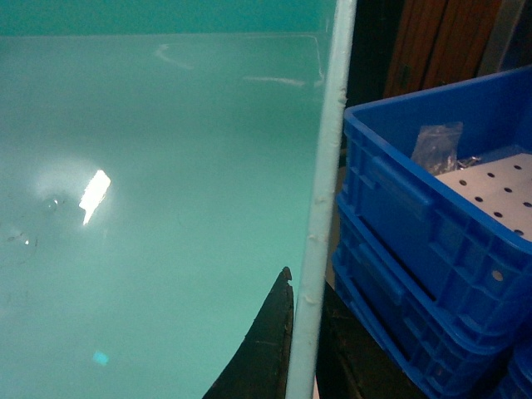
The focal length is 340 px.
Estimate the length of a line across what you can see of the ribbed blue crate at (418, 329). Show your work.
Physical size ≈ 30.2 cm
Edge pixels: (334, 256), (476, 380)
Size in pixels = sqrt((476 - 334)^2 + (380 - 256)^2) = 189 px
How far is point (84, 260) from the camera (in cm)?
16.9
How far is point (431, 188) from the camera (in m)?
0.353
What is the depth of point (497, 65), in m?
0.617
